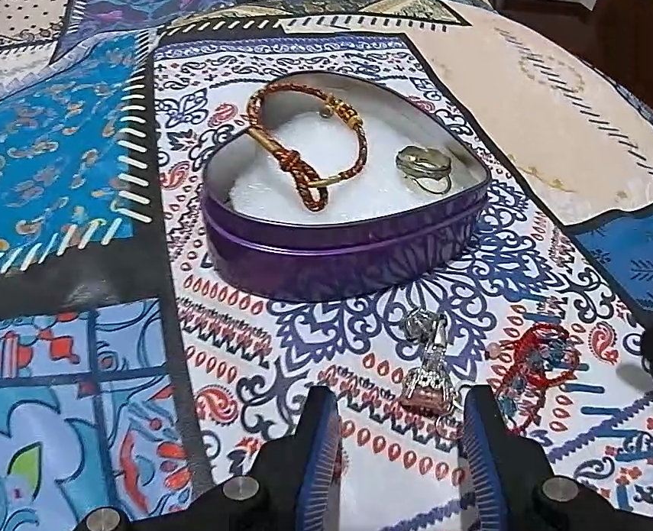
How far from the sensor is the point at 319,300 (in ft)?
0.52

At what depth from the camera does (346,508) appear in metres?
0.12

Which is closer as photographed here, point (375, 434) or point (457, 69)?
point (375, 434)

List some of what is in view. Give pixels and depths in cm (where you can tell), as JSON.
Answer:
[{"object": "heart-shaped tin", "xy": [344, 217]}, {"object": "bed", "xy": [19, 217], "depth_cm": 18.4}]

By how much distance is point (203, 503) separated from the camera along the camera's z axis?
0.07 metres

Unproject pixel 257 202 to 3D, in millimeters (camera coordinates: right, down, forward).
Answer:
(-23, -21, 157)

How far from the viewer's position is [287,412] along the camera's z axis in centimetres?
13.5

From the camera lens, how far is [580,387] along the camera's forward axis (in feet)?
0.44

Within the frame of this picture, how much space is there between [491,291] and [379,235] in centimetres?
5.1

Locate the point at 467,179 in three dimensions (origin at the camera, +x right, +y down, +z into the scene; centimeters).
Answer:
(5.1, -3.2, 16.5)

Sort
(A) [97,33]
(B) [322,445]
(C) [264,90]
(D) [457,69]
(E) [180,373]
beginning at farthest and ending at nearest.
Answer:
(A) [97,33] → (D) [457,69] → (C) [264,90] → (E) [180,373] → (B) [322,445]

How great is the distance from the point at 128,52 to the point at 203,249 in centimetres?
20.6

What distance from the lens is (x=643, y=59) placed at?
1451 millimetres

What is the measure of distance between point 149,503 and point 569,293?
16.5 cm

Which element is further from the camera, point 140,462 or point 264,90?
point 264,90

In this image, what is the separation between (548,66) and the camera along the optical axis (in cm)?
30.8

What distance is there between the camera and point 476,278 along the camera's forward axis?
0.17 meters

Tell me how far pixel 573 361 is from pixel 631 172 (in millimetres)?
153
